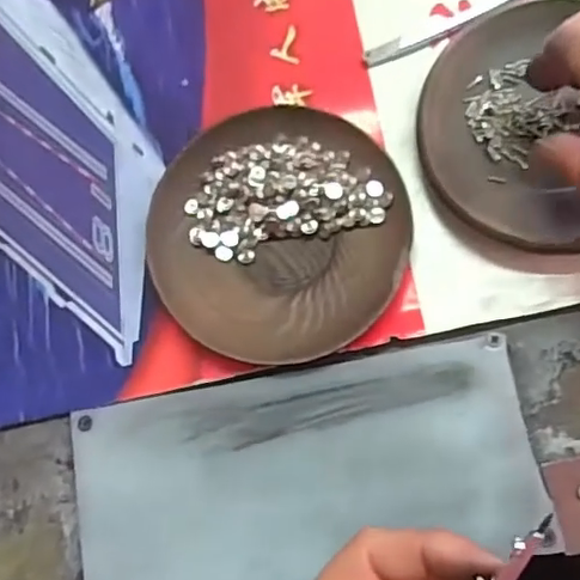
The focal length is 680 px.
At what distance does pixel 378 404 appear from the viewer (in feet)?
0.932

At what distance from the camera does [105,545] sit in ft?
0.951

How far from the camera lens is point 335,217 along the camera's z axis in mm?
307

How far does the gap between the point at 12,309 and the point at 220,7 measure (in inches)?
7.05

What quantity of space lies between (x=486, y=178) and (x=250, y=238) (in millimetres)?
108

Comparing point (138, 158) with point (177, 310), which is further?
point (138, 158)

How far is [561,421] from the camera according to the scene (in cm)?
27.7

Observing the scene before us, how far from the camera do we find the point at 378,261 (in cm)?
30.0

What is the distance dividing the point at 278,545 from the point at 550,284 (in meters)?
0.163

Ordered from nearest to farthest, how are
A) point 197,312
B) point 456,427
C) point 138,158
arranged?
point 456,427 → point 197,312 → point 138,158

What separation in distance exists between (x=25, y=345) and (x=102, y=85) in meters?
0.133

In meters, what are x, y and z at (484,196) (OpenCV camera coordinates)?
(0.085, -0.040, 0.295)

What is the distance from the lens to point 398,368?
288mm

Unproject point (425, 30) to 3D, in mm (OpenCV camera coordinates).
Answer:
(64, -121, 330)

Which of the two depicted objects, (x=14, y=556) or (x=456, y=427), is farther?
(x=14, y=556)

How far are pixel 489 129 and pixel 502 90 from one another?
0.019 meters

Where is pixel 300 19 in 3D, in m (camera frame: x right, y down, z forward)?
(0.006, -0.130, 0.346)

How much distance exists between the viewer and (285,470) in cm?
28.4

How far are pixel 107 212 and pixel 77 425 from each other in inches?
4.03

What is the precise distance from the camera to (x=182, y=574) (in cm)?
28.4

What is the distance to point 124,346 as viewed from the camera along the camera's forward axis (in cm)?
31.9

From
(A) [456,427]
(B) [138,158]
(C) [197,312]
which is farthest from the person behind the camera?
(B) [138,158]

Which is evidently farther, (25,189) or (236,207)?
(25,189)
